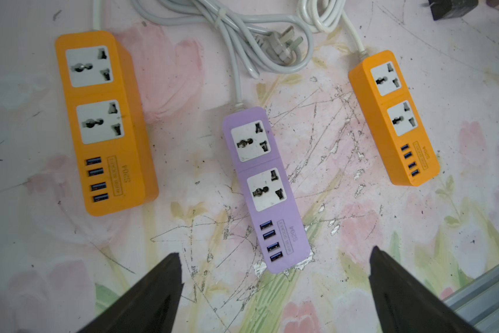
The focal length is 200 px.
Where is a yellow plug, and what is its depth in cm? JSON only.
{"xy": [379, 86], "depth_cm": 24.0}
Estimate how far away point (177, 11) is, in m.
0.227
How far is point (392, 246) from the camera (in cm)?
25.8
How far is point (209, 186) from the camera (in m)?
0.222
